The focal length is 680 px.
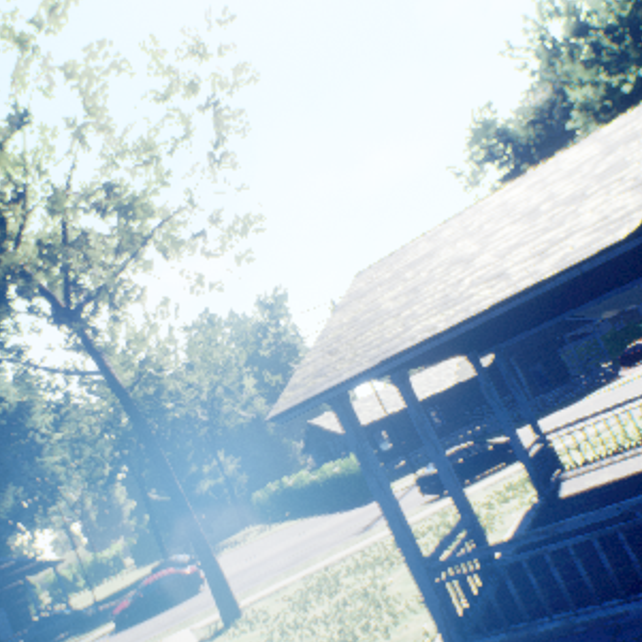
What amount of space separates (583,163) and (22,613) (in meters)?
51.0

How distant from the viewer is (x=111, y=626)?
33.6m

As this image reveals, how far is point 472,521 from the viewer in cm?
1049

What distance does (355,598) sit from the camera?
17.7 m

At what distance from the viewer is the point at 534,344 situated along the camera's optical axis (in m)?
53.9

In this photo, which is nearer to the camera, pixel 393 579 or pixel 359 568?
pixel 393 579

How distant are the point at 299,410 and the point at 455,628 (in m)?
3.21

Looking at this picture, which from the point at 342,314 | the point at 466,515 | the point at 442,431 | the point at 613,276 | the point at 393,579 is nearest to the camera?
the point at 466,515

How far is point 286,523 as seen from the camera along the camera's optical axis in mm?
51893

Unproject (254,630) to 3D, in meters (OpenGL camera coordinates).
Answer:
(-1.94, -8.96, -18.78)

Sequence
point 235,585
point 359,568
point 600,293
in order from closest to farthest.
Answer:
point 600,293, point 359,568, point 235,585

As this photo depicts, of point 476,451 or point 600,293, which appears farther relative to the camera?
point 476,451

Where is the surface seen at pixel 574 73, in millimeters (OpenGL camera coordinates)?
(7662, 7513, -23386)

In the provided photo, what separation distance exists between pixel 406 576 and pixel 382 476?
1047 cm

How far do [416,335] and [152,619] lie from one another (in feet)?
91.0

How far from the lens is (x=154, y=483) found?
225 feet

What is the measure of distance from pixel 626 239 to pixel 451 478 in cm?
500

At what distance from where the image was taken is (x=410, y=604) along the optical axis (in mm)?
14903

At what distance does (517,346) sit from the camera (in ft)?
175

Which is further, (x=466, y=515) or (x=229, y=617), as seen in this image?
(x=229, y=617)

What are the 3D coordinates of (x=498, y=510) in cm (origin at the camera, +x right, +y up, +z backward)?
(522, -584, -2103)

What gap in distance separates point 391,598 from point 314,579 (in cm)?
753

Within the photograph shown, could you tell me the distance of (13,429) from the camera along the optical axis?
68328mm
